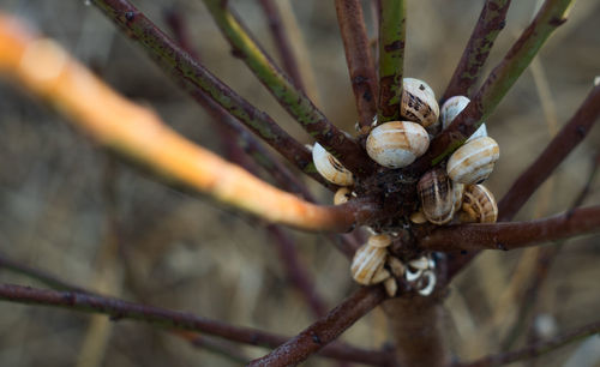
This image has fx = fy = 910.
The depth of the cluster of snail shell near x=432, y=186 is 20cm.
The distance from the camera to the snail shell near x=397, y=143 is 20cm.
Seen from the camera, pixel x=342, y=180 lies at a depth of 21cm.
